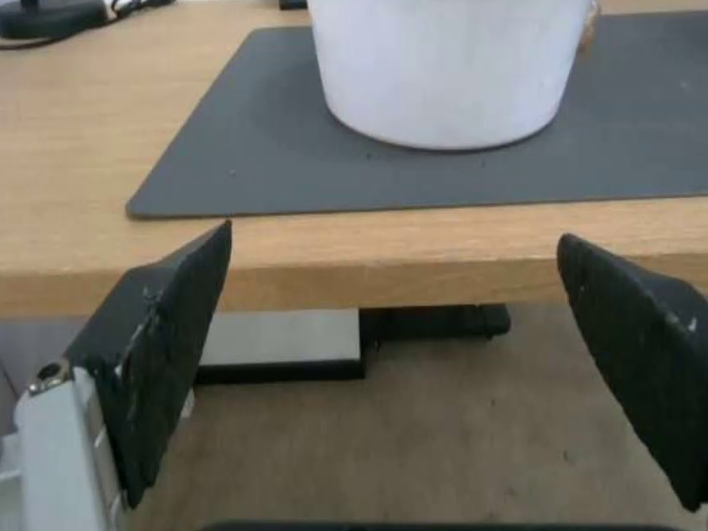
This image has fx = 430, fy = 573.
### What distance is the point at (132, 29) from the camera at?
61.9cm

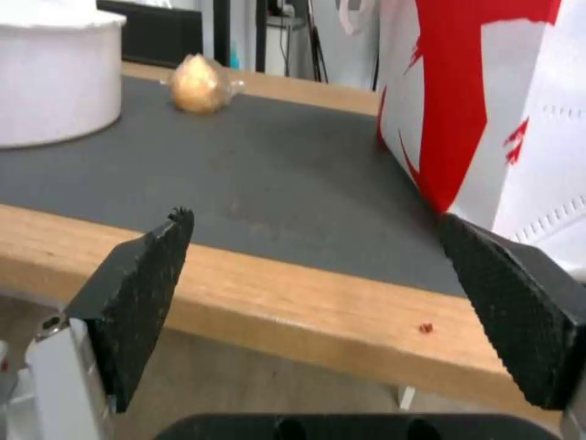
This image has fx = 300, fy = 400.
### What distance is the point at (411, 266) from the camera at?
25.9cm

